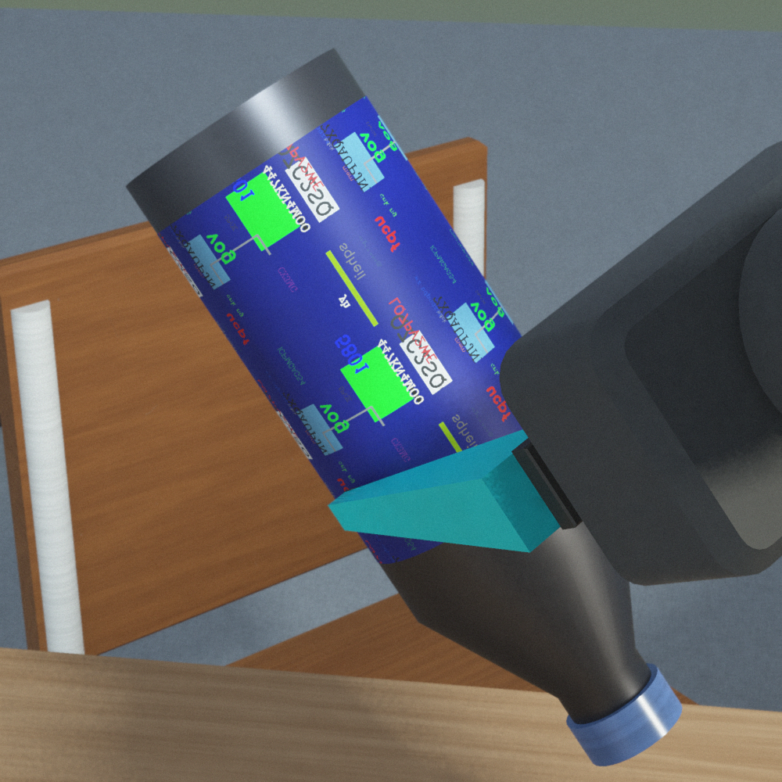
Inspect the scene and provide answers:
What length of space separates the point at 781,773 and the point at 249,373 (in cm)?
81.9

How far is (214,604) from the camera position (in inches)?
57.95

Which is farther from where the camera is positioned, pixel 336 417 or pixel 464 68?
pixel 464 68

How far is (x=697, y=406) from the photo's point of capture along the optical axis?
0.351 m

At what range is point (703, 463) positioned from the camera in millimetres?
350

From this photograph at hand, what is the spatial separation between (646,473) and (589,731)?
7.27 inches

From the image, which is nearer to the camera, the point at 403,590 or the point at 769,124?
the point at 403,590

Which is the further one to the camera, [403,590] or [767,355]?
[403,590]

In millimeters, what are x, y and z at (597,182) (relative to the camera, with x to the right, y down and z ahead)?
(419, -424, 3861)

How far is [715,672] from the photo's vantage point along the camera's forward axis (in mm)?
2303

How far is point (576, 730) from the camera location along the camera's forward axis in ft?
1.722

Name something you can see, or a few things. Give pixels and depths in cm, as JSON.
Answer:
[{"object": "bottle", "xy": [392, 374], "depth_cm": 48.3}]

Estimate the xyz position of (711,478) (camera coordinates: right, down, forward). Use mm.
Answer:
(59, 16, 350)

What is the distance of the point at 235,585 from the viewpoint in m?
1.478

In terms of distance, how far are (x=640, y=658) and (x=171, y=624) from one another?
0.961 m

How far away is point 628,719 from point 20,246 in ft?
10.433

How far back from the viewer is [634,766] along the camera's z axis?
0.645 metres

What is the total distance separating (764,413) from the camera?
35.8cm
